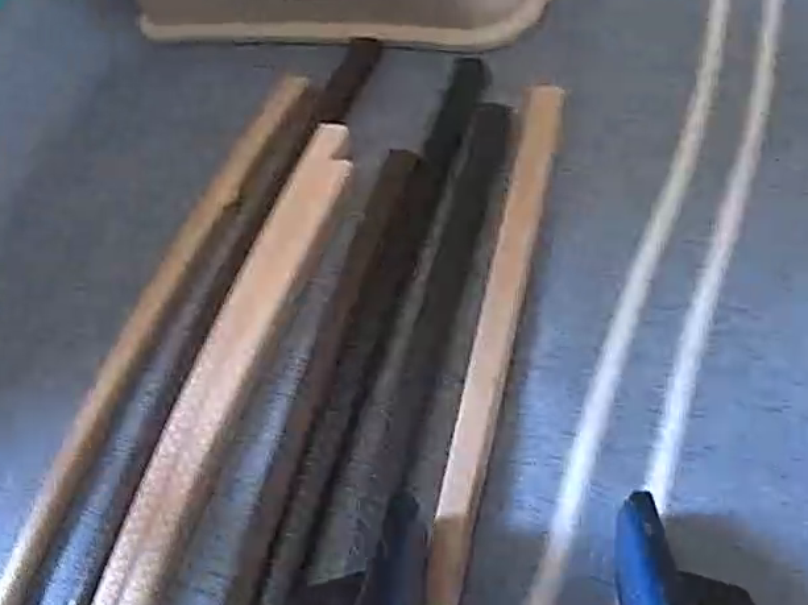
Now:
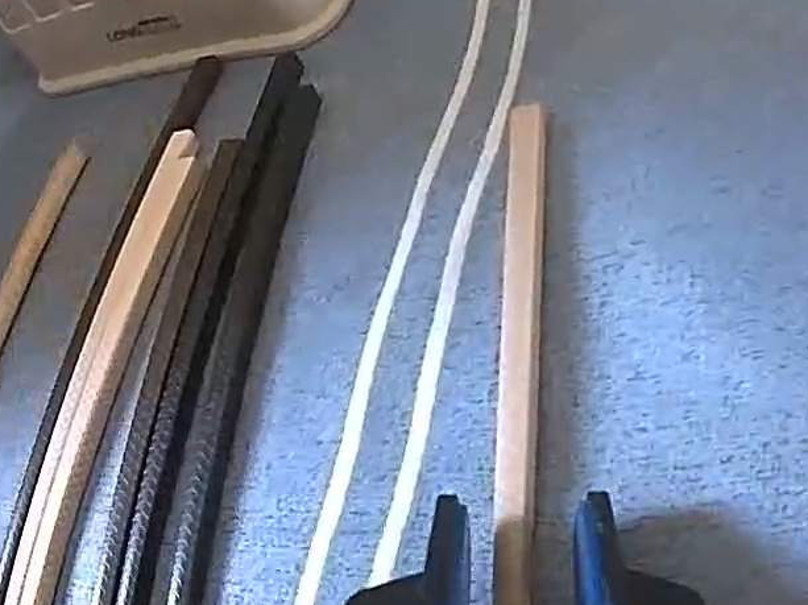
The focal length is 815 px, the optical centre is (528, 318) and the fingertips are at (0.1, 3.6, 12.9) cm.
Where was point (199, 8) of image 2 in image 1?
out of view
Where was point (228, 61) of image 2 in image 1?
[390, 48]
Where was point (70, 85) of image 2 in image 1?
[180, 35]
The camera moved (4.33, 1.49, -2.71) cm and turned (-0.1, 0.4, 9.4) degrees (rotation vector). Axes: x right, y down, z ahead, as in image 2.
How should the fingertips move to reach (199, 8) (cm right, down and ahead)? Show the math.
Match in image 1: out of view, so can't triangulate
Depth by eye ≈ 21.9 cm
Right of the camera ≈ -9.9 cm
Down from the camera ≈ -9.3 cm
From the fingertips = (right, down, depth) − fingertips = (-9.9, -9.3, 21.9) − (0.1, 3.6, 12.9) = (-10.0, -12.9, 9.0) cm
Between the fingers? no
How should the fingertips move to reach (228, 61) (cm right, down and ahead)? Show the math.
Match in image 1: (390, 48)
Lens distortion: too large to triangulate
Depth by eye ≈ 23.3 cm
Right of the camera ≈ -9.3 cm
Down from the camera ≈ -8.0 cm
From the fingertips = (right, down, depth) − fingertips = (-9.3, -8.0, 23.3) − (0.1, 3.6, 12.9) = (-9.4, -11.6, 10.4) cm
Between the fingers? no
